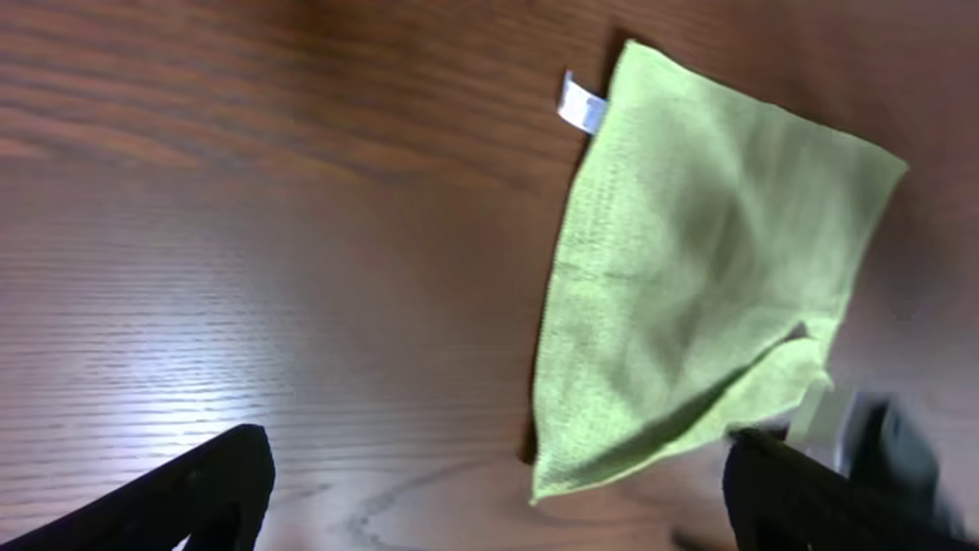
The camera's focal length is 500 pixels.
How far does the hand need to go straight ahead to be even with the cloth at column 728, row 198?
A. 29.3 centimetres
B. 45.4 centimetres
A
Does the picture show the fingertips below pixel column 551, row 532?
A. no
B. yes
A
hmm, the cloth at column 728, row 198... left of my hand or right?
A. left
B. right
B
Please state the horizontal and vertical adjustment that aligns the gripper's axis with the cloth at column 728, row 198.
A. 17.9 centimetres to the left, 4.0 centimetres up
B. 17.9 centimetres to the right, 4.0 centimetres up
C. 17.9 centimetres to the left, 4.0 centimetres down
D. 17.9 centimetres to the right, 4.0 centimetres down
D
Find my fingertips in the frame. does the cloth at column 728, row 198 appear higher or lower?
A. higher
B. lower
A
